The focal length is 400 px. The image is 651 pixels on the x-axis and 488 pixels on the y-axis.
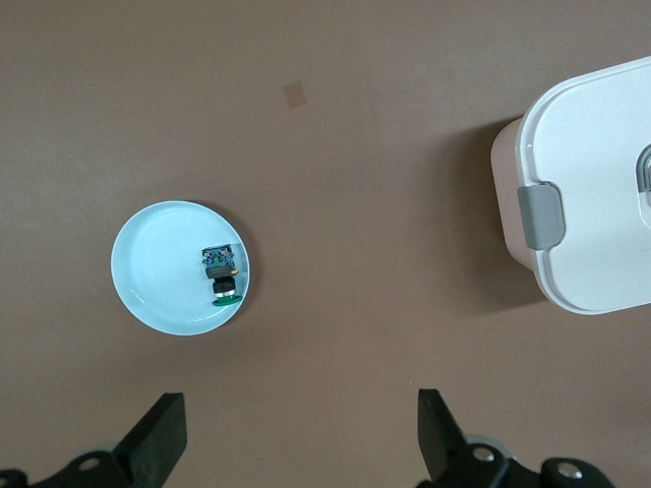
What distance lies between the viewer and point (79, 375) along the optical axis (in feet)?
1.861

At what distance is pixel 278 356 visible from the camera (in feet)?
1.856

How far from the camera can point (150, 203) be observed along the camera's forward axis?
0.527 meters

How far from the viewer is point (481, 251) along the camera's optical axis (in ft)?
1.781

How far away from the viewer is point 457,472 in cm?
9.6

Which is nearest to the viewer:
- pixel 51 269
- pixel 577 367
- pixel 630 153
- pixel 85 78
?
pixel 630 153

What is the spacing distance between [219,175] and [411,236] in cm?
27.0

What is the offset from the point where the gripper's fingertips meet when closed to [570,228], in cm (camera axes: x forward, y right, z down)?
(21.8, 24.6, -8.2)

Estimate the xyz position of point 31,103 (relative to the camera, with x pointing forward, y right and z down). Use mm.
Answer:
(502, -383, -187)

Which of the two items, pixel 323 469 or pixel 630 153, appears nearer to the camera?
pixel 630 153

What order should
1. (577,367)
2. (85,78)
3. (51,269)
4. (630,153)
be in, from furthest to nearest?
(577,367), (51,269), (85,78), (630,153)

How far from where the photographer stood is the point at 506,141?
432 mm

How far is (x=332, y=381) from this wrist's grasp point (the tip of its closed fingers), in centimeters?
43.1

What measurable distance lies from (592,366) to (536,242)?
12.54 inches

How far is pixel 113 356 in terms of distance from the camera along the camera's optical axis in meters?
0.563

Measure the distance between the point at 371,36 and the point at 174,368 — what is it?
0.526 m

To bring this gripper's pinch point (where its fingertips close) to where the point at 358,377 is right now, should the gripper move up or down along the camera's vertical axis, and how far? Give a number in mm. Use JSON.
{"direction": "down", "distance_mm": 126}

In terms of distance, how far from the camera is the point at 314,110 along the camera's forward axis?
1.667 feet

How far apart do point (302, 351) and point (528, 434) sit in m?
0.368

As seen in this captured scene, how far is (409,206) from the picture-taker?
531 millimetres

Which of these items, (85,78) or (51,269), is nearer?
(85,78)

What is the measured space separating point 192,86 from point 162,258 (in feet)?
0.755

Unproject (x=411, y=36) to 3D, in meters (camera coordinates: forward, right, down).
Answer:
(0.494, 0.104, -0.268)

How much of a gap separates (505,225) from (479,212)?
0.042 meters

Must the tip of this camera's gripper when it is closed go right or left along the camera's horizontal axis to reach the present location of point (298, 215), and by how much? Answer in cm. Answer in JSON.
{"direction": "left", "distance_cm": 3.0}

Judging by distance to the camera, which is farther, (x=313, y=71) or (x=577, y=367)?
(x=577, y=367)

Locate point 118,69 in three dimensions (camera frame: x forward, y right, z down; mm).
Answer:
(496, -267, -227)
